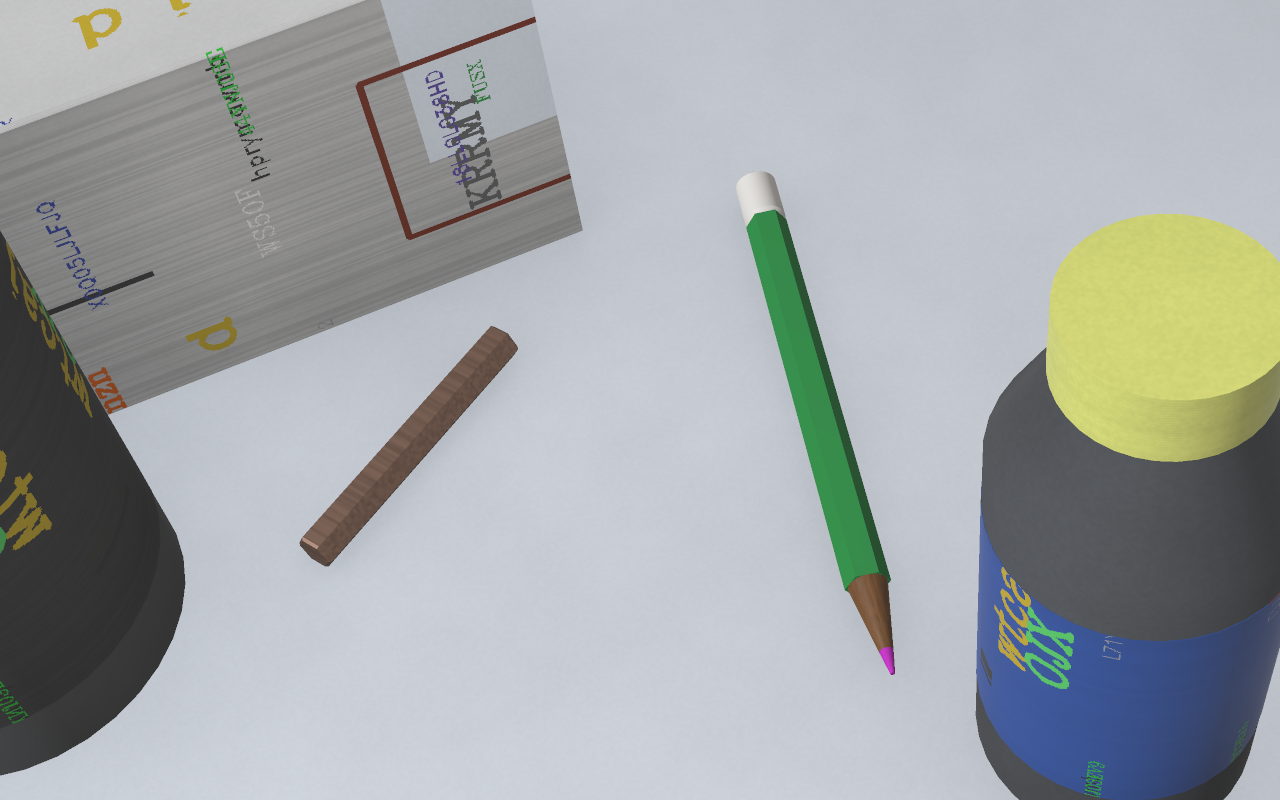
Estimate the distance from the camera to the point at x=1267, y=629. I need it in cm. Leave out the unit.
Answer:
27.3
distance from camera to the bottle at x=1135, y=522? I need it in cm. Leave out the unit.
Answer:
25.1
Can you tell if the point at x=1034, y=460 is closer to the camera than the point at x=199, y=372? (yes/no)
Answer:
yes
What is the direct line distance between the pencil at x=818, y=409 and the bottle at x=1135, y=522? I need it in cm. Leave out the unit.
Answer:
11.9
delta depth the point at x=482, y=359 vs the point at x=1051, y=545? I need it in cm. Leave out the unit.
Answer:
12.4
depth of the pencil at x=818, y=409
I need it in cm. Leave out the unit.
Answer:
36.5
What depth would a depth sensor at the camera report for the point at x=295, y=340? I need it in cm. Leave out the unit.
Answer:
40.0
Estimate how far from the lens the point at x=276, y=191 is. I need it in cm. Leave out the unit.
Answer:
36.9
